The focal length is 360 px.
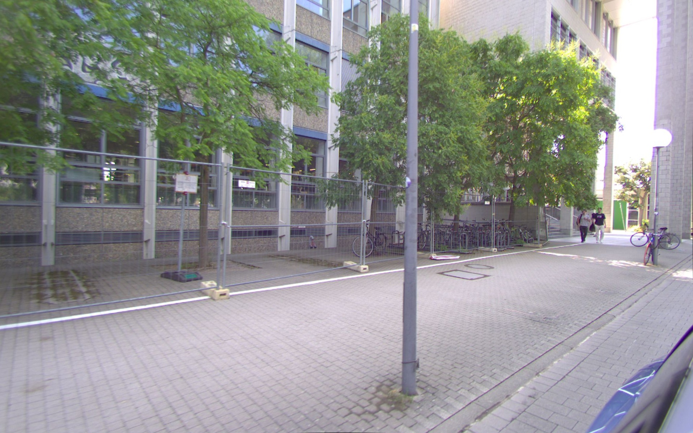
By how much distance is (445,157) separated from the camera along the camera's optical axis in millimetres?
8785

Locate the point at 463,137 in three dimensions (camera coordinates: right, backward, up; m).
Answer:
(3.23, -9.53, 1.92)

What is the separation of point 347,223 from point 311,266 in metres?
10.3

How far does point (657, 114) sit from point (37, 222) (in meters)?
24.6

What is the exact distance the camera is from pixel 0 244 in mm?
10073

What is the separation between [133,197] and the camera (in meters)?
12.3

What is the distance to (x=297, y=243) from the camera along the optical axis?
16.6m

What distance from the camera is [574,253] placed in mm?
12620

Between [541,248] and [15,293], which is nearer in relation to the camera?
[15,293]

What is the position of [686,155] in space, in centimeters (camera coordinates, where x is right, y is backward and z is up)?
(1897, -1972, 300)

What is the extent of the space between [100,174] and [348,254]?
841 cm

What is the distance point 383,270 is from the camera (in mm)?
8227

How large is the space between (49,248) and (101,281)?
229 inches

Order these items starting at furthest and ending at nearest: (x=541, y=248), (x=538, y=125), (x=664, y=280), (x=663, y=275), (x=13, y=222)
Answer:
(x=541, y=248), (x=538, y=125), (x=13, y=222), (x=663, y=275), (x=664, y=280)

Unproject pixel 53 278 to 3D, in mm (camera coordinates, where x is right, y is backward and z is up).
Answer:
(-5478, -6797, -1198)

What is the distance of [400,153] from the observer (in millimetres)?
8954

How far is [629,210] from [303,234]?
145 ft

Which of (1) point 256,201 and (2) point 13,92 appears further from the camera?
(1) point 256,201

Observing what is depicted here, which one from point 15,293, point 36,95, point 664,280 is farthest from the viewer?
point 664,280

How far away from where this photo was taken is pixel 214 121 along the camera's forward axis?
19.1 ft

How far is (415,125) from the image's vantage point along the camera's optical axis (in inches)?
113

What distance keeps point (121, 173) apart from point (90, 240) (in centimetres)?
230

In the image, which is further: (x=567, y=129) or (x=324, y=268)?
(x=567, y=129)
